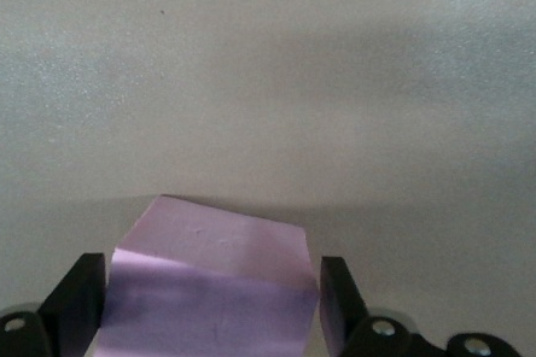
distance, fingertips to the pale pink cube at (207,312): 1.8 cm
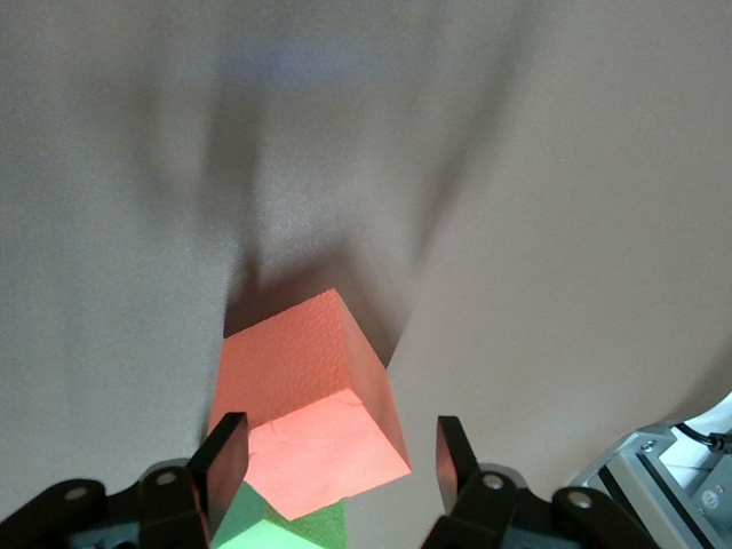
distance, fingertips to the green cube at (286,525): 6.7 cm
